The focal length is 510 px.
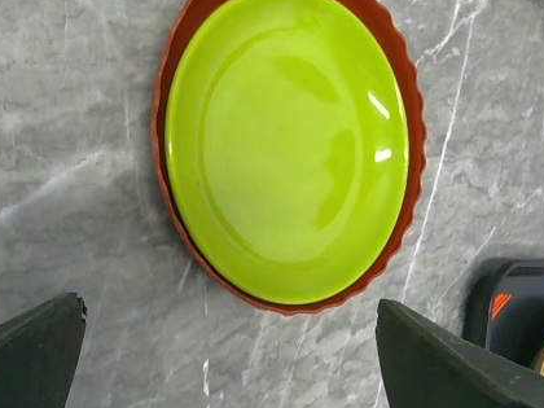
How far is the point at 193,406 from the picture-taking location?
0.234 meters

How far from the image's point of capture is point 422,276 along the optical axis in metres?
0.340

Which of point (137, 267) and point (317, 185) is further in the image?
point (317, 185)

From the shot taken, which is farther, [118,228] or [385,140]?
[385,140]

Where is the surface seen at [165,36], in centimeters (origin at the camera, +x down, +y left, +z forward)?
(-7.2, 4.7, 22.6)

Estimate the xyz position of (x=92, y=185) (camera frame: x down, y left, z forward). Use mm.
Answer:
(-7, 74, 206)

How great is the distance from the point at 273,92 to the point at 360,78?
5.5 cm

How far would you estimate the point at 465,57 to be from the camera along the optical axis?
1.194 feet

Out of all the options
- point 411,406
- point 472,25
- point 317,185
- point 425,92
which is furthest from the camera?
point 472,25

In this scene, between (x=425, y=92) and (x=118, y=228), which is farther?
(x=425, y=92)

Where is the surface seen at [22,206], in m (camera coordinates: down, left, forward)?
(0.001, 0.095, 0.190)

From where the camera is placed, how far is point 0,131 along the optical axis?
18.5 centimetres

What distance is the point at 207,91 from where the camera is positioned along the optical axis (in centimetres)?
22.8

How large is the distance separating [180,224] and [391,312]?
4.24 inches

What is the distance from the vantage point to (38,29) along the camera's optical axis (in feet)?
0.636

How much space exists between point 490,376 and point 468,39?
1.071 feet

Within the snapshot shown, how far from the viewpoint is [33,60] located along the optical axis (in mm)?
192

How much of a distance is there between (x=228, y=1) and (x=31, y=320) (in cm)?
16.3

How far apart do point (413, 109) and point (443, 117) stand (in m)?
0.056

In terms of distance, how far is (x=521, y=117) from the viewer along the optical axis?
0.412 m

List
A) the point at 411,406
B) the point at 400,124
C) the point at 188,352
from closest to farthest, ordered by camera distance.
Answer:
the point at 411,406, the point at 188,352, the point at 400,124

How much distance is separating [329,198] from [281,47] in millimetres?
81

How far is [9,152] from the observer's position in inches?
7.36
